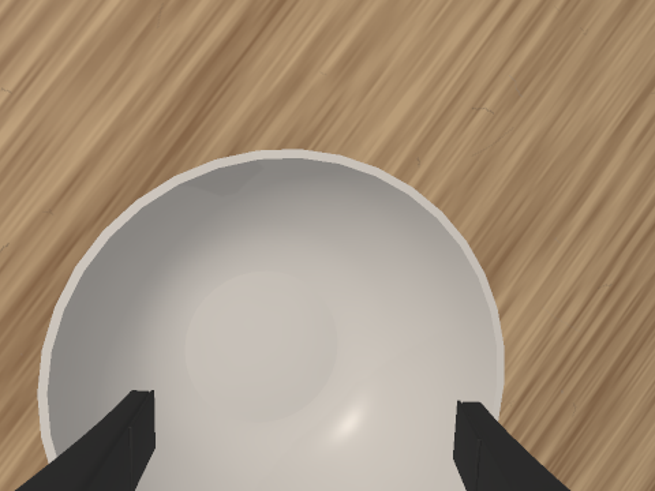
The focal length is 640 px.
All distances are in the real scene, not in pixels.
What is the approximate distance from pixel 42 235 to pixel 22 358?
0.169ft

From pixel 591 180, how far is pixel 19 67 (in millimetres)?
263

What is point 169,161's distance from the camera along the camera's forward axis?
0.871ft

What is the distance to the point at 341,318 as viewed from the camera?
28.7 cm

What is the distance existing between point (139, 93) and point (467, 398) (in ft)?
0.598

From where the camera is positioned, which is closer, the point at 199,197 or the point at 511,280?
the point at 199,197

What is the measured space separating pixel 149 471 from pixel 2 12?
0.622 ft

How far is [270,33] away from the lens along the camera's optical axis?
0.272 m

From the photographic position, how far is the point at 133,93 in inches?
10.20

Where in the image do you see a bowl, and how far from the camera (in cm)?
(279, 330), 28.1 cm

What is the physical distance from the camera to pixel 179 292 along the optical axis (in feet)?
0.871

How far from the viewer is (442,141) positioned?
29.7 cm

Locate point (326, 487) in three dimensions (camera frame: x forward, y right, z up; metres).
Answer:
(0.274, 0.000, -0.104)

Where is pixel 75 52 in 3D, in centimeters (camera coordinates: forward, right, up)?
(25.2, -10.1, 7.8)

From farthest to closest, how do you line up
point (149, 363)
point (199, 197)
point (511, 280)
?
point (511, 280)
point (149, 363)
point (199, 197)

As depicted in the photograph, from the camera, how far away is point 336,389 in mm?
289

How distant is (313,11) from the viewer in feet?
0.903
